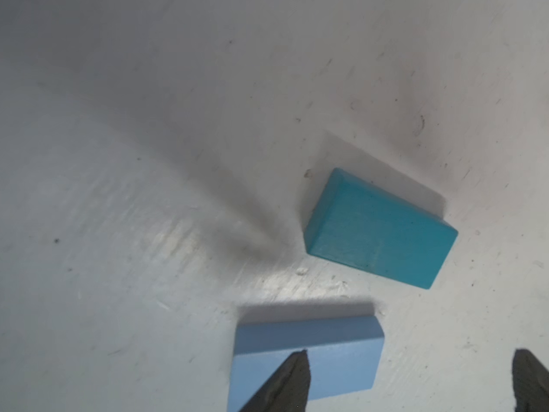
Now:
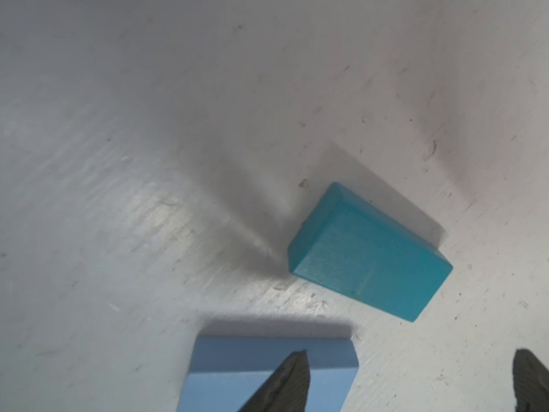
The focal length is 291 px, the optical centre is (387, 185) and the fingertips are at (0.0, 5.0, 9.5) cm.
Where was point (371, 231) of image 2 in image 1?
[374, 206]
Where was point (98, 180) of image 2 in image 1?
[135, 195]
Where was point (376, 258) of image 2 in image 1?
[384, 231]
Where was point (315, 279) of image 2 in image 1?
[330, 257]
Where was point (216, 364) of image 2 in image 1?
[257, 348]
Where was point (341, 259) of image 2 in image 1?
[351, 235]
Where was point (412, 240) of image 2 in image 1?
[416, 211]
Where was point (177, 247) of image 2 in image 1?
[206, 246]
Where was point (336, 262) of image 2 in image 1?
[347, 238]
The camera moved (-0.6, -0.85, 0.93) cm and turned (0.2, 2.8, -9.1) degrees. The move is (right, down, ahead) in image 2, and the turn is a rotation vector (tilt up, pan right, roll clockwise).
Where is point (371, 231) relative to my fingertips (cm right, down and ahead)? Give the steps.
Same point in image 1: (374, 206)
Lens distortion: small
Corrected for the turn = (374, 206) rotated by (-0.2, -2.8, 9.1) degrees = (357, 204)
Disparity in y = 204 − 231 = -27 px
Pixels from centre = 204 − 185 = 19 px
Depth = (focal length × move down − pixels from centre × move ahead) / disparity = (291 × (-0.85) − 19 × 0.93) / (-27) = (-247.35 − 17.67) / (-27) = -265.02 / (-27) = 9.8 cm
Right of the camera = (x − centre x) × depth / focal length = (371 − 387) × 9.8 / 291 = -0.5 cm
Down from the camera = (y − centre y) × depth / focal length = (231 − 185) × 9.8 / 291 = 1.5 cm
Offset = (right, down, depth) − fingertips = (-0.5, 1.5, 9.8) − (0.0, 5.0, 9.5) = (-0.5, -3.5, 0.3) cm
Between the fingers? no
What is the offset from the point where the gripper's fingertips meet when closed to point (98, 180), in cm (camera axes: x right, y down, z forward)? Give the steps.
Same point in image 1: (135, 195)
Lens distortion: small
Corrected for the turn = (135, 195) rotated by (-0.2, -2.8, 9.1) degrees = (111, 154)
Disparity in y = 154 − 180 = -26 px
Pixels from centre = 154 − 185 = -31 px
Depth = (focal length × move down − pixels from centre × move ahead) / disparity = (291 × (-0.85) − (-31) × 0.93) / (-26) = (-247.35 − (-28.83)) / (-26) = -218.52 / (-26) = 8.4 cm
Right of the camera = (x − centre x) × depth / focal length = (98 − 387) × 8.4 / 291 = -8.3 cm
Down from the camera = (y − centre y) × depth / focal length = (180 − 185) × 8.4 / 291 = -0.1 cm
Offset = (right, down, depth) − fingertips = (-8.3, -0.1, 8.4) − (0.0, 5.0, 9.5) = (-8.3, -5.1, -1.1) cm
Between the fingers? no
